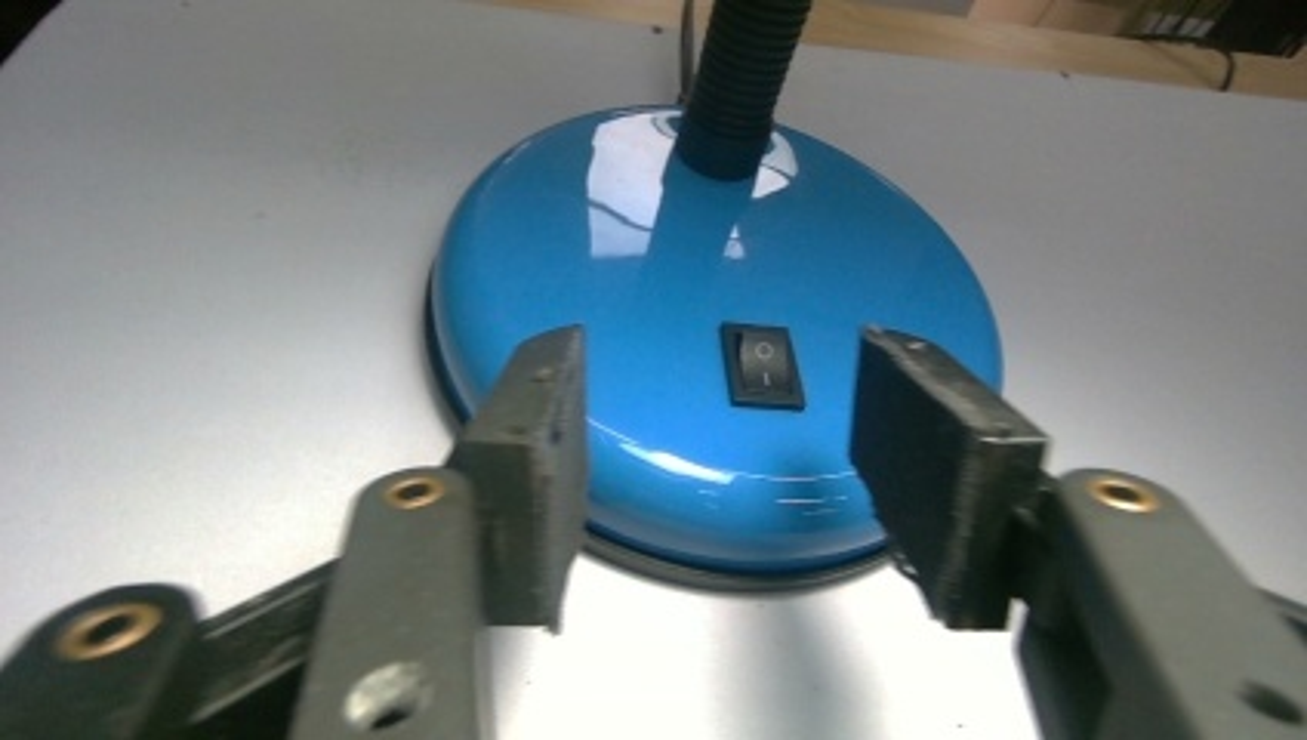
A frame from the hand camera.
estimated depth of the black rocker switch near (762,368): 138 mm.
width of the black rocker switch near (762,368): 15 mm.
